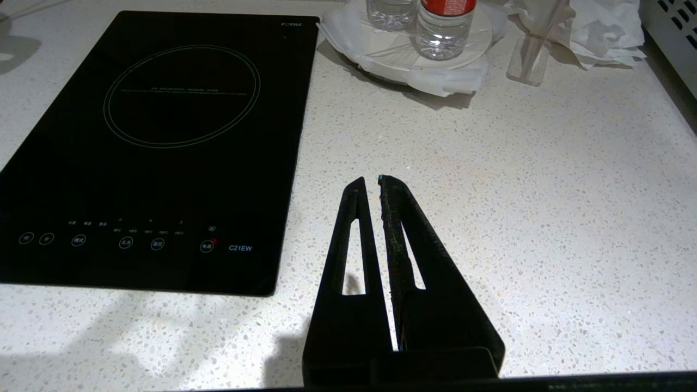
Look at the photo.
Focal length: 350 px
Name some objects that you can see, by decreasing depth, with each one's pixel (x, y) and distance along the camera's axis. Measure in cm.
clear plastic utensil: [527, 65], 46.6 cm
crumpled white tissue: [597, 31], 45.7 cm
clear plastic bottle: [443, 26], 39.8 cm
black induction cooktop: [166, 160], 37.9 cm

